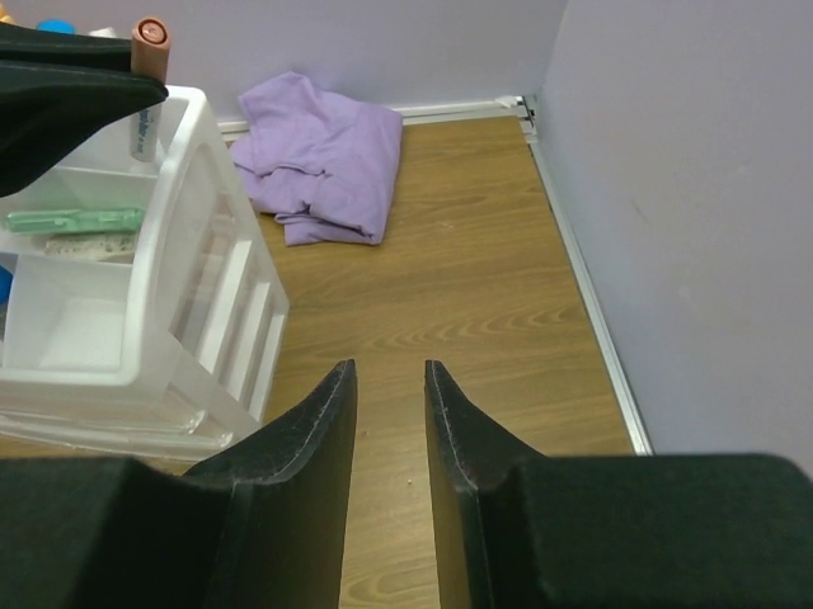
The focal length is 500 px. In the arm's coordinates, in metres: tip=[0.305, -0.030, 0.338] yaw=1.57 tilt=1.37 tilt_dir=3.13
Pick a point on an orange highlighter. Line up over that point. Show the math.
Orange highlighter: at (150, 34)
Going straight down, the gripper lands at: (396, 508)
Offset right in the picture ≈ -0.086 m
Offset up in the picture ≈ 0.117 m
Picture right, in the arm's axes = (cos(yaw), sin(yaw)) = (cos(1.57), sin(1.57)) = (0.001, 1.000)
Picture up, in the arm's axes = (-sin(yaw), cos(yaw)) = (-1.000, 0.001)
Move = offset right × picture right + offset up × picture up = -0.086 × (0.001, 1.000) + 0.117 × (-1.000, 0.001) = (-0.117, -0.086) m
Goal = tip + move = (0.305, -0.030) + (-0.117, -0.086) = (0.188, -0.116) m
Length of the move = √((-0.117)² + (-0.086)²) = 0.145 m
Lined up to begin with (within 0.02 m)? 0.145 ≥ 0.02, so no
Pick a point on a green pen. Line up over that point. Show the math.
Green pen: at (60, 221)
Going straight down, the gripper lands at: (396, 508)
Offset right in the picture ≈ -0.190 m
Offset up in the picture ≈ 0.125 m
Picture right, in the arm's axes = (cos(yaw), sin(yaw)) = (cos(1.57), sin(1.57)) = (0.001, 1.000)
Picture up, in the arm's axes = (-sin(yaw), cos(yaw)) = (-1.000, 0.001)
Move = offset right × picture right + offset up × picture up = -0.190 × (0.001, 1.000) + 0.125 × (-1.000, 0.001) = (-0.125, -0.190) m
Goal = tip + move = (0.305, -0.030) + (-0.125, -0.190) = (0.180, -0.220) m
Length of the move = √((-0.125)² + (-0.190)²) = 0.227 m
Lined up to begin with (within 0.02 m)? 0.227 ≥ 0.02, so no
